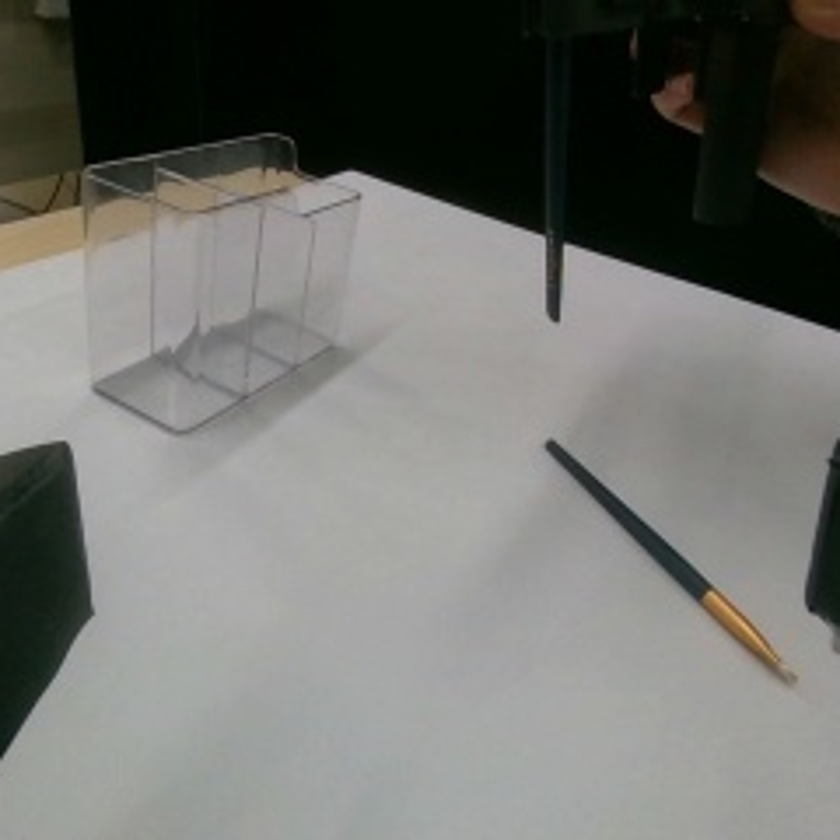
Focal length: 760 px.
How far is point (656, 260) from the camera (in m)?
0.941
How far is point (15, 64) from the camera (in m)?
1.609
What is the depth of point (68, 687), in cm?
22.2
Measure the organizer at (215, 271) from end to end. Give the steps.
Actual span ≈ 13.0 cm
Edges: (218, 143), (229, 412)
Apparent span = sqrt((229 - 218)^2 + (412 - 143)^2) = 269 px
